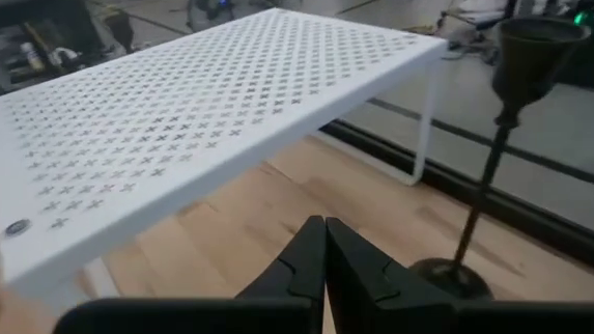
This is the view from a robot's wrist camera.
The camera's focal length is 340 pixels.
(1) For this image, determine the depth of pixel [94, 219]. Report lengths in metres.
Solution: 0.150m
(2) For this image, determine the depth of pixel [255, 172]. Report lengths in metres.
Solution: 0.419m
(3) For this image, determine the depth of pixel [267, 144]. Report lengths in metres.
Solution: 0.191m
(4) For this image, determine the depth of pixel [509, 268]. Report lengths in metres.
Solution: 0.281m
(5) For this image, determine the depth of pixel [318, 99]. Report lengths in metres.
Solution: 0.220m
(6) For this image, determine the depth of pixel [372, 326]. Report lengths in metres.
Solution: 0.061m
